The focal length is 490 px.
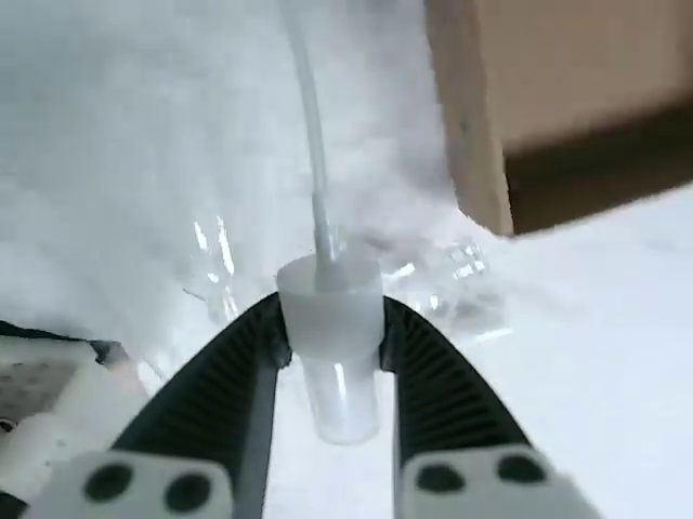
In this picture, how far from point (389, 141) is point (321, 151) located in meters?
0.033

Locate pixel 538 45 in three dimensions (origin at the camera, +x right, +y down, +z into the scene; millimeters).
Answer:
(86, -102, 233)

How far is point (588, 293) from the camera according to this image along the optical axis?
27.7 centimetres

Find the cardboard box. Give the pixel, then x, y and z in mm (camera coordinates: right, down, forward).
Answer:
(541, 87), at (90, -84, 239)

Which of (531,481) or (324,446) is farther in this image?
(324,446)

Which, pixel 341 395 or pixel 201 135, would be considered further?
pixel 201 135

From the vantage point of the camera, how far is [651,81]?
0.246 meters

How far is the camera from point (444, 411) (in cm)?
9.5

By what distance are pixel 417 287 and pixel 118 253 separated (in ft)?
0.488

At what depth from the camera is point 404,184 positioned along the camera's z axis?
24.3 centimetres

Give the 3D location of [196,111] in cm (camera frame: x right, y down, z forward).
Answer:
(-7.2, -6.7, 22.0)

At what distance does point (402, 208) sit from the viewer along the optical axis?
247 mm

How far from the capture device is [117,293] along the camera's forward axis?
9.31 inches

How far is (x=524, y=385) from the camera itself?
289 millimetres

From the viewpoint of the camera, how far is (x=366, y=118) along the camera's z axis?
9.11 inches

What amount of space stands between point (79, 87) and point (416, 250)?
0.171 m

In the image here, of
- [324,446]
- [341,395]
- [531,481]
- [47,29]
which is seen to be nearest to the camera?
[531,481]

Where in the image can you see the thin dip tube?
(310, 119)

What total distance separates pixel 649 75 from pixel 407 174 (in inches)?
5.18
